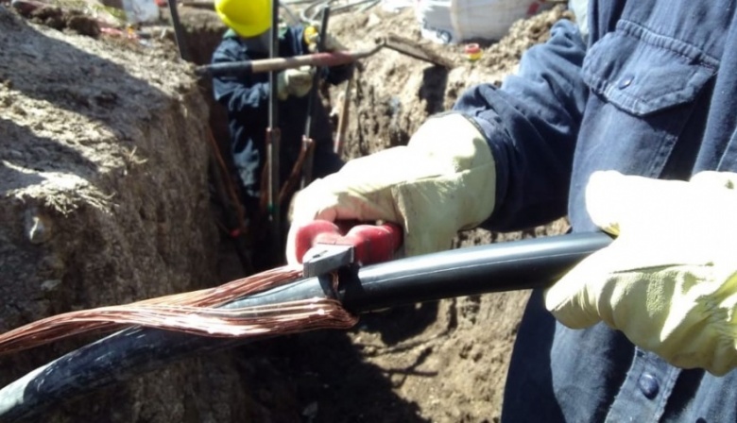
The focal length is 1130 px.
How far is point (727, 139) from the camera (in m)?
1.035
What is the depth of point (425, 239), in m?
1.174
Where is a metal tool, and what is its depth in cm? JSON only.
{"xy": [345, 245], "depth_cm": 101.0}
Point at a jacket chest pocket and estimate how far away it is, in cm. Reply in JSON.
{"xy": [639, 106], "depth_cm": 110.5}
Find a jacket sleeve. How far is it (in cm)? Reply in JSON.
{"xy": [533, 130], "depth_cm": 121.7}
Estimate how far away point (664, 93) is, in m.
1.088
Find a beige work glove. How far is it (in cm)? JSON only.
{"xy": [411, 187], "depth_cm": 116.5}
